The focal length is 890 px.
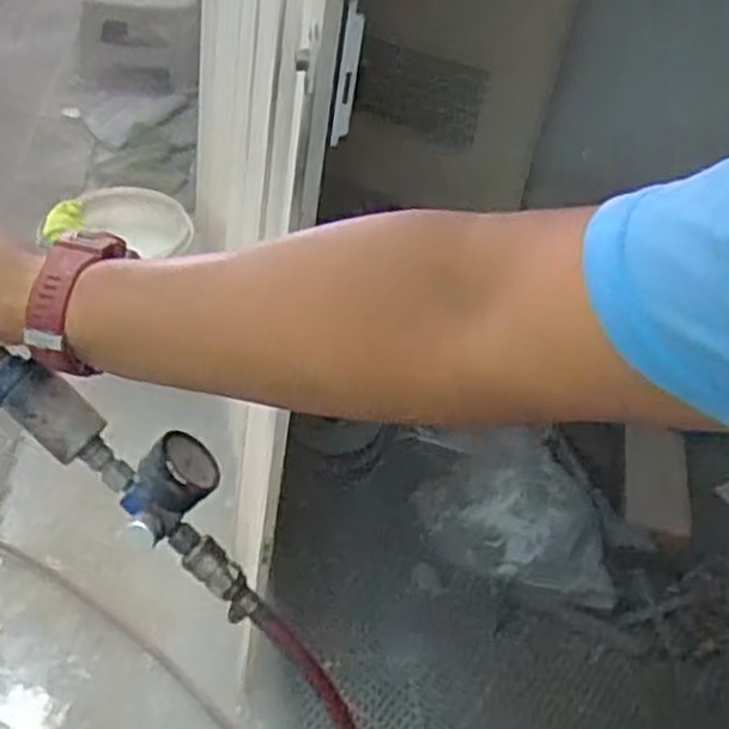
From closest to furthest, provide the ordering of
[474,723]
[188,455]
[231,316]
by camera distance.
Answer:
[231,316]
[188,455]
[474,723]

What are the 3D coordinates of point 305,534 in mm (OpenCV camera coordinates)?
(-116, 325, 1727)

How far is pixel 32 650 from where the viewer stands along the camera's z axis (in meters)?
1.505

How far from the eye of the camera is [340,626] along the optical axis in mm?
1537

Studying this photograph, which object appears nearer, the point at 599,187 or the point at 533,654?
the point at 599,187

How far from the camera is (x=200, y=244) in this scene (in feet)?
7.113

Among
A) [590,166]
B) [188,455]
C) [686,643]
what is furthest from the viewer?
[686,643]

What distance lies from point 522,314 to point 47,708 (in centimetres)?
134.9

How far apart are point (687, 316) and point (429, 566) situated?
1.477 metres

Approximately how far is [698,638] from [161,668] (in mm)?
944

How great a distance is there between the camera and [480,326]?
0.372 meters

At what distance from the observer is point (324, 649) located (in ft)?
4.936

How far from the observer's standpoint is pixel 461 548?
68.59 inches

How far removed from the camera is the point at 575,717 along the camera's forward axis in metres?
1.528

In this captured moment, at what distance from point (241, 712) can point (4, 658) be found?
0.409 metres

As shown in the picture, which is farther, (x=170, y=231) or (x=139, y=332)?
(x=170, y=231)

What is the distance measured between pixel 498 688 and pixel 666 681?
0.293 metres

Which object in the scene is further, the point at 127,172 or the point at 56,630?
the point at 127,172

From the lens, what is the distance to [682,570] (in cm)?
175.2

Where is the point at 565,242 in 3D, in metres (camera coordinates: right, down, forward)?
(0.077, -0.047, 0.349)

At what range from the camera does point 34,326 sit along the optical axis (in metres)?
0.430

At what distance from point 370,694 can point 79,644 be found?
507mm

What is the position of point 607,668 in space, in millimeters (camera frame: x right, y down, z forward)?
(411, 518, 1600)
